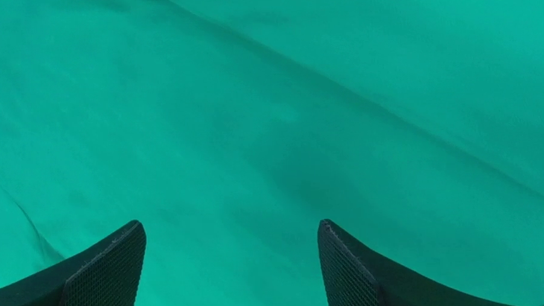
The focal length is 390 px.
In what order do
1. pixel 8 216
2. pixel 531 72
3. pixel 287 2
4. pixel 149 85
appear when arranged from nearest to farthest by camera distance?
pixel 531 72
pixel 287 2
pixel 149 85
pixel 8 216

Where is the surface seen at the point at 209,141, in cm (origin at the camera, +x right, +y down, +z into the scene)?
(-3.4, -0.6, 21.3)

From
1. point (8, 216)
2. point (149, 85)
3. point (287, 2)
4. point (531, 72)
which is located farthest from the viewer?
point (8, 216)

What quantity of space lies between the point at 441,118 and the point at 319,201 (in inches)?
2.66

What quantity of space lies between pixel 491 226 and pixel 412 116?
59mm

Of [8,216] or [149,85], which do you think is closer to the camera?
[149,85]

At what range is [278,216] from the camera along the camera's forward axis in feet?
0.687

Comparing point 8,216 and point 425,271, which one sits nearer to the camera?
point 425,271

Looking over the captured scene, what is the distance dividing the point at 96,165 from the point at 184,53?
0.095m

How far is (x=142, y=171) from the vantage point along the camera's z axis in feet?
0.761

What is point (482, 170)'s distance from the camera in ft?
0.569

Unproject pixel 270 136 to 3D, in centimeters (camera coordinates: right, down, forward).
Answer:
(-0.1, -0.8, 20.0)

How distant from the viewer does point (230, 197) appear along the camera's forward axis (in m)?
0.217

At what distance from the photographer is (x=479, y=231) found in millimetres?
179

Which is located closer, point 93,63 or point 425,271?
point 425,271

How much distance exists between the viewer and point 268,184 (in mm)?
207

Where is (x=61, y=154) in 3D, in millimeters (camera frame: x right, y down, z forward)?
(-138, 1, 249)

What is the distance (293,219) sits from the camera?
0.207 m

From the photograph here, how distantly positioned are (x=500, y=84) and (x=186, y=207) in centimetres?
16.6

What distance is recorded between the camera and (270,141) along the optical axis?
20.1cm

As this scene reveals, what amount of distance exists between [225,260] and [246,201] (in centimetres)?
4.1

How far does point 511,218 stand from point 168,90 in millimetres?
175

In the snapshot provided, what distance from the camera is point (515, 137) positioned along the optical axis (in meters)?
0.166
